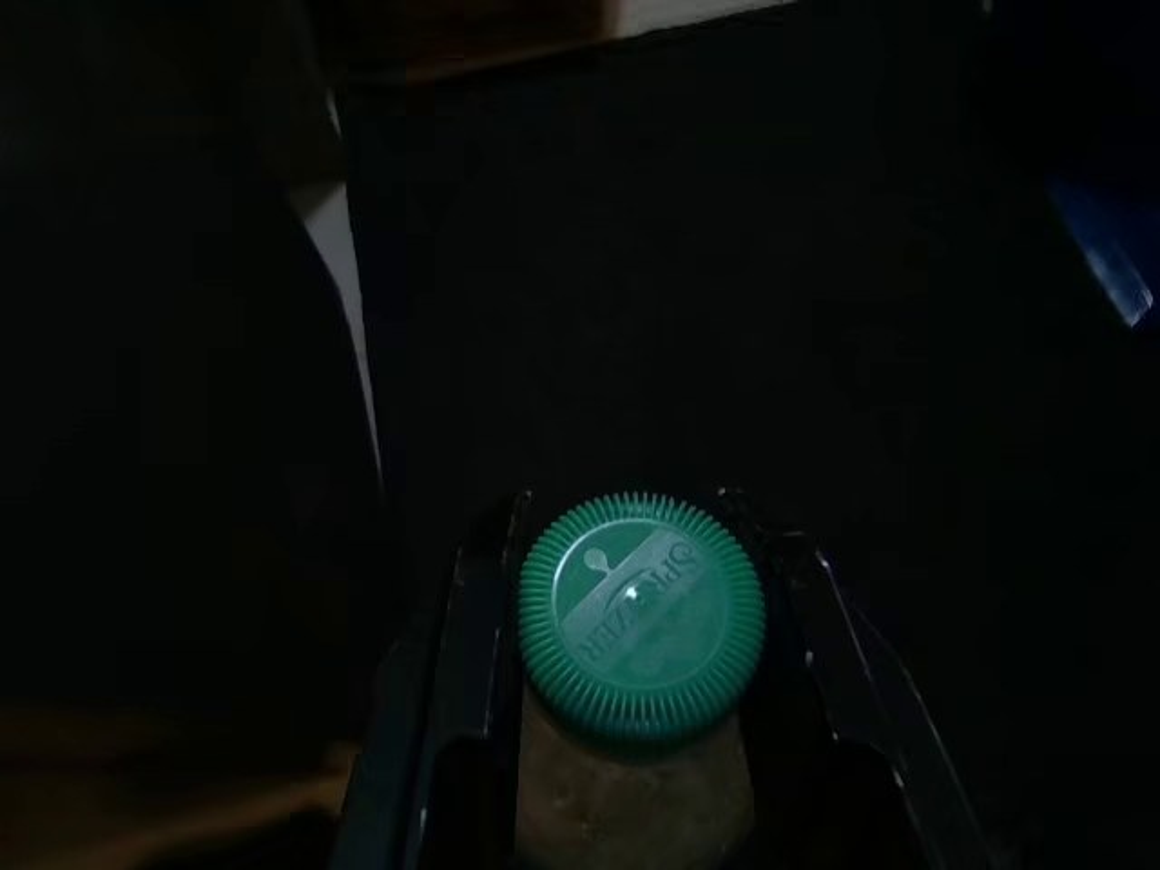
the green cap seen at (642, 608) width - 0.026 m
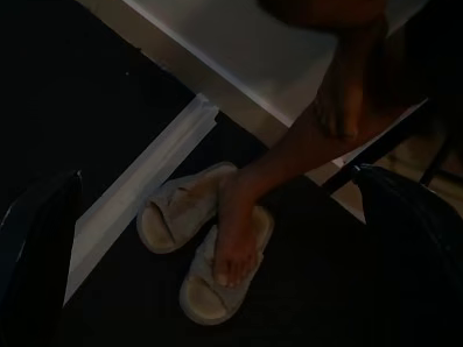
the slipper seen at (172, 217) width - 0.110 m
